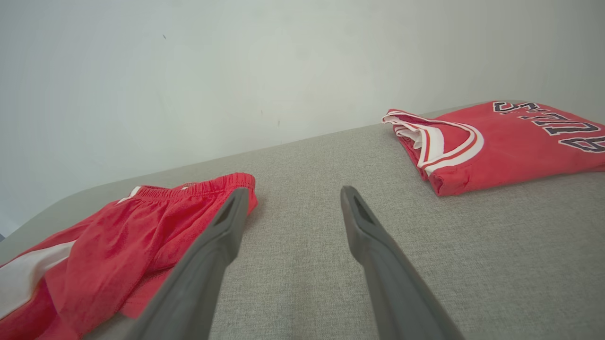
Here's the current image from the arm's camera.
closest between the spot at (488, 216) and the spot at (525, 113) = The spot at (488, 216)
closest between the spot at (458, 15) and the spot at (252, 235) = The spot at (252, 235)
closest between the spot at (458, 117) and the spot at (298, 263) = The spot at (298, 263)
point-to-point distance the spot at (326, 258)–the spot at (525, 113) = 31.1 cm
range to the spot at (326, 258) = 19.6 cm
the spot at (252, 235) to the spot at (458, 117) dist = 31.4 cm
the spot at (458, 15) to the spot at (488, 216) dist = 48.0 cm
